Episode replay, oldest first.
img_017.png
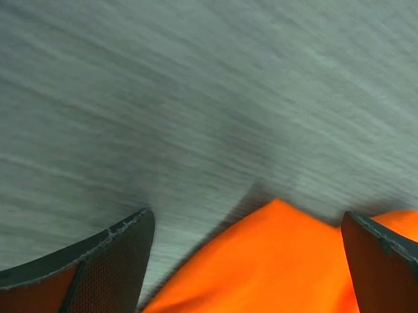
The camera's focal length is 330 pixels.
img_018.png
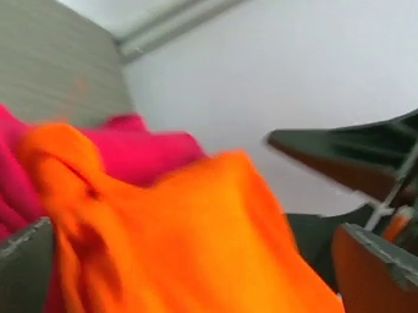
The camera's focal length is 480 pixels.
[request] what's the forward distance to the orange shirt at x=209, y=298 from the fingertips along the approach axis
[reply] 0.01 meters from the fingertips.
